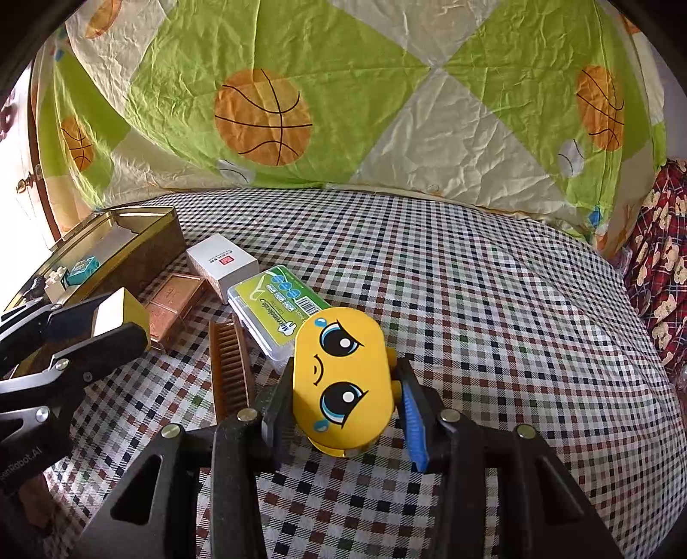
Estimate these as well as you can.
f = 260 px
Find the depth of the basketball-print sheet at (x=343, y=94). 27.1 cm.
The basketball-print sheet at (x=343, y=94) to the checkered cloth at (x=493, y=301), how far? 30.6 cm.
Measure the surface at (x=479, y=253) to the surface at (x=362, y=289), straight line. 15.5 cm.
Is the surface at (x=246, y=263) more remote from the camera than the surface at (x=479, y=253)? No.
So how far is the surface at (x=521, y=183) from the surface at (x=211, y=341)? 43.7 cm.
Of the checkered cloth at (x=493, y=301) and the surface at (x=211, y=341), which lies nearer to the camera? The surface at (x=211, y=341).
